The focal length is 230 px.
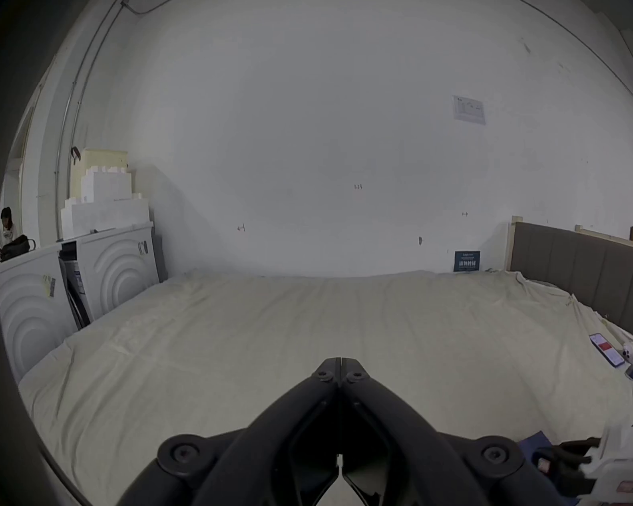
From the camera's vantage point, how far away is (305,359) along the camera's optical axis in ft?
1.617

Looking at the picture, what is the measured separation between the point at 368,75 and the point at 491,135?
0.792 metres

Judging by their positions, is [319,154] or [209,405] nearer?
[209,405]

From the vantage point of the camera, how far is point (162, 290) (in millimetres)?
949

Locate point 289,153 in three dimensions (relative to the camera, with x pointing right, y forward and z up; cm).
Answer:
(-15.0, 110.8, 51.4)

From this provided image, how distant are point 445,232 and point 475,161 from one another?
1.511ft

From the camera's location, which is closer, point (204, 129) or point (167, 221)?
point (204, 129)

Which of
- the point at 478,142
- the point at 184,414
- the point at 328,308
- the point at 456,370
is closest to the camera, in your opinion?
the point at 184,414

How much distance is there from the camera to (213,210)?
3.980ft

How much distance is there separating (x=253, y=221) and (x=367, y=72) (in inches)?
40.85

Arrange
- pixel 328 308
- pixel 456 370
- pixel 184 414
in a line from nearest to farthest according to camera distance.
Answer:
pixel 184 414, pixel 456 370, pixel 328 308

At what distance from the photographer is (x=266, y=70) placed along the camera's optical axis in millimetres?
1014

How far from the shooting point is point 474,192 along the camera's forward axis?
3.376 feet

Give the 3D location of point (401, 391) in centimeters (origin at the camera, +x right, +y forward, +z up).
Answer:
(16.2, 36.7, -27.3)

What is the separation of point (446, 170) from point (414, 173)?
0.618ft

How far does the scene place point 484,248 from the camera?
1.079 m

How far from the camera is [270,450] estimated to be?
0.046 meters

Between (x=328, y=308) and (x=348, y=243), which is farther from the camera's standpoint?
(x=348, y=243)

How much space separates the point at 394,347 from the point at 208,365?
46.0cm

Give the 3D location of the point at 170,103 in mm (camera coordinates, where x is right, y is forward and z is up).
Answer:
(-1001, 1103, 995)

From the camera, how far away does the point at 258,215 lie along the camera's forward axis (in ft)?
3.905

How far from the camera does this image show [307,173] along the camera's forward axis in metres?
1.119

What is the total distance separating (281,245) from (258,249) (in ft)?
0.442
